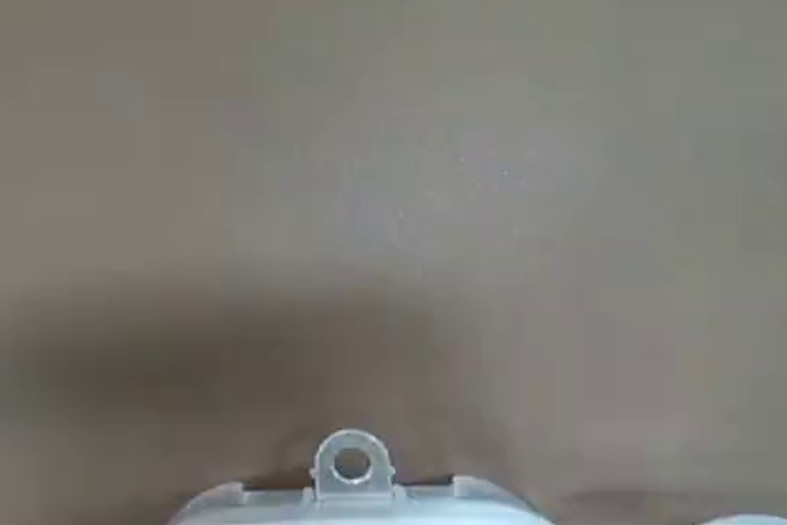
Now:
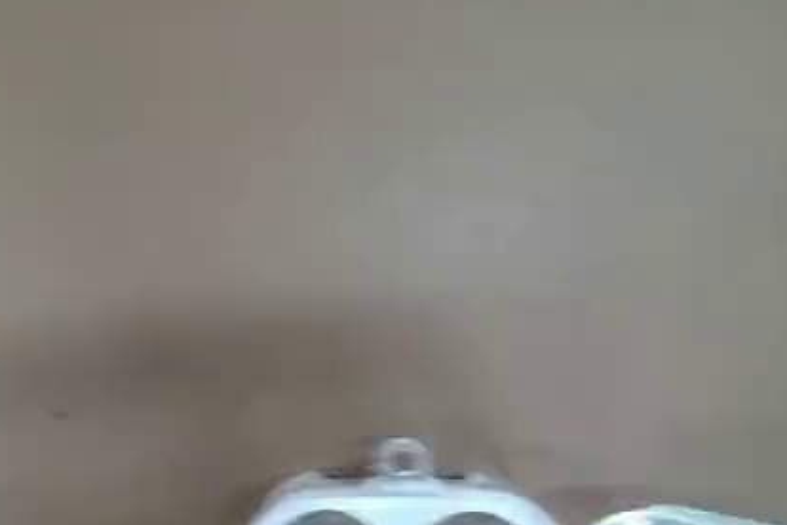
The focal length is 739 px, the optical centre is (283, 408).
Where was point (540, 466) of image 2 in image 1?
[555, 463]
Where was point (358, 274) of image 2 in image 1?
[285, 192]
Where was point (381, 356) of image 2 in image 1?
[322, 311]
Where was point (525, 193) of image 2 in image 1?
[523, 65]
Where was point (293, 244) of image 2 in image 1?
[190, 151]
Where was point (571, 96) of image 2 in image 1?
out of view
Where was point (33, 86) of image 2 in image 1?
out of view
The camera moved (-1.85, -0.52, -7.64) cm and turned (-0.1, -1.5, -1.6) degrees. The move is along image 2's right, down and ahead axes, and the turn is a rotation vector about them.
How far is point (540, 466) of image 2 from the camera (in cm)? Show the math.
Same point in image 1: (555, 463)
Lens distortion: small
Corrected for the turn = (555, 463) rotated by (0.1, 1.5, 1.6) degrees = (575, 470)
Disparity in x = 575 - 540 = 35 px
Pixels from centre = 575 - 283 = 292 px
Depth = (focal length * move right - pixels from centre * move ahead) / disparity = (739 * (-1.85) - 292 * (-7.64)) / 35 = (-1367.15 - (-2230.88)) / 35 = 863.73 / 35 = 24.7 cm
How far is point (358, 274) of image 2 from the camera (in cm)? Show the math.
Same point in image 1: (285, 192)
Lens distortion: small
Corrected for the turn = (285, 192) rotated by (0.1, 1.5, 1.6) degrees = (310, 191)
Disparity in y = 191 - 274 = -83 px
Pixels from centre = 191 - 408 = -217 px
Depth = (focal length * move down - pixels from centre * move ahead) / disparity = (739 * (-0.52) - (-217) * (-7.64)) / (-83) = (-384.28 - 1657.88) / (-83) = -2042.16 / (-83) = 24.6 cm
